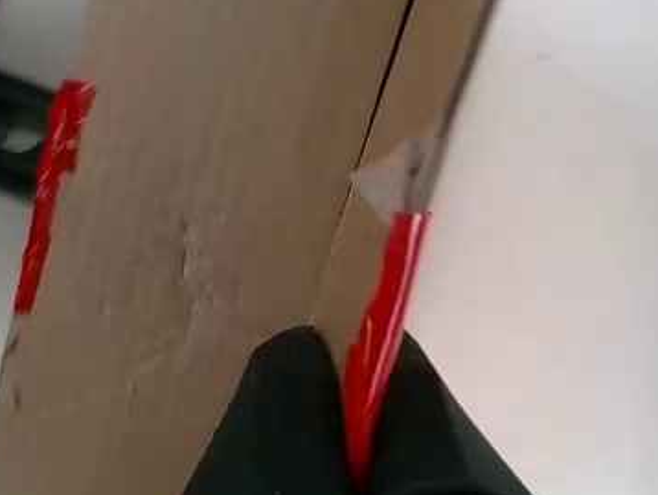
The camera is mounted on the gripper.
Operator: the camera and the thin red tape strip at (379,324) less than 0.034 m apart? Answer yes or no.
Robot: No
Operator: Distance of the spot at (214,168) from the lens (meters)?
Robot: 0.111 m
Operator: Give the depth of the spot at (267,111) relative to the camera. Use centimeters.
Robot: 11.0 cm
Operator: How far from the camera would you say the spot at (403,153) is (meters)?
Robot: 0.087 m
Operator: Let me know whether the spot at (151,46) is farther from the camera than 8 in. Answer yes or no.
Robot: No
